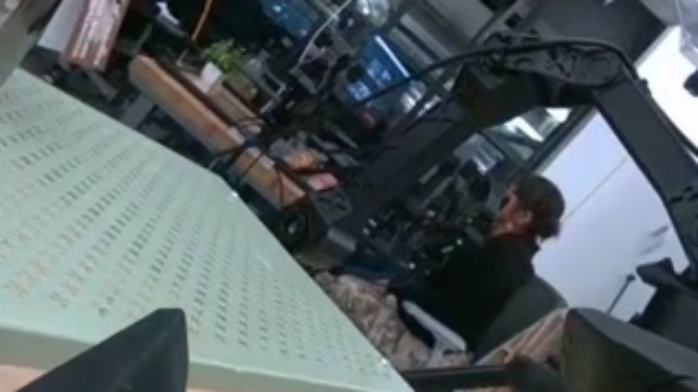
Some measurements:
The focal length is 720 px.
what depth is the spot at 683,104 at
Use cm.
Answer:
416.3 cm
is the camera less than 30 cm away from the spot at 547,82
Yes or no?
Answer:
no
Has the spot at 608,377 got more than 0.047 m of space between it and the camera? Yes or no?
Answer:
yes
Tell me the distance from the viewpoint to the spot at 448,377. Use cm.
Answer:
77.2 cm
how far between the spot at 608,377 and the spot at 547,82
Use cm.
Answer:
58.9 cm
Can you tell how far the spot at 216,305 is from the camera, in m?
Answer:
0.333 m
